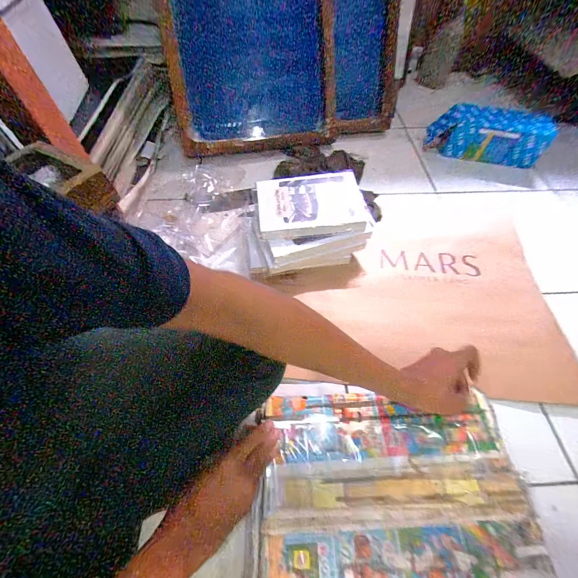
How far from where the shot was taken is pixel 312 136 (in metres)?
0.685

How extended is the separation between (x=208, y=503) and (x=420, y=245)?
0.581 metres

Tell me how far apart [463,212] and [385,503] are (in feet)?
2.236

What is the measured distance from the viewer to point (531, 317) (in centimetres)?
49.0

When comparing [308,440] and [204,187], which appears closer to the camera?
[308,440]

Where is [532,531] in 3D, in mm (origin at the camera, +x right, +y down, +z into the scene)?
(281, 280, 329)

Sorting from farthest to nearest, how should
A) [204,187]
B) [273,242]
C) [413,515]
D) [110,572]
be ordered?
[204,187], [273,242], [413,515], [110,572]

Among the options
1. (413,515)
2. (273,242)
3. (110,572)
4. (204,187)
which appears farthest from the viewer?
(204,187)

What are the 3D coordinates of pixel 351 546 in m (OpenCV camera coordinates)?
(0.070, 0.291, 0.322)

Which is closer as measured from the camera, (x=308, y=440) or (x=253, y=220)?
(x=308, y=440)

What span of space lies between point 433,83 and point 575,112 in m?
0.327

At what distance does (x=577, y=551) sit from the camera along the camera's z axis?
0.346 meters

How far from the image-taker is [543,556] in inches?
12.47

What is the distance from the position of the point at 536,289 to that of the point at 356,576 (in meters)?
0.532

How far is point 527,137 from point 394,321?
614 mm

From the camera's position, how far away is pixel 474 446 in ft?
1.244

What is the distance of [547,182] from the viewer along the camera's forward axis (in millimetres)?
737

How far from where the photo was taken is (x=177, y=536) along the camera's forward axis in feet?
0.914

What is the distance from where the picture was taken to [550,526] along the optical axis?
358 millimetres

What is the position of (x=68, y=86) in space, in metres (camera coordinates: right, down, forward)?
(-0.530, -0.485, 0.684)

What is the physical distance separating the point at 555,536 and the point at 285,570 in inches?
13.24

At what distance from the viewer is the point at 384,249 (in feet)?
2.002

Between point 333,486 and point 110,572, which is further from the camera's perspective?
point 333,486
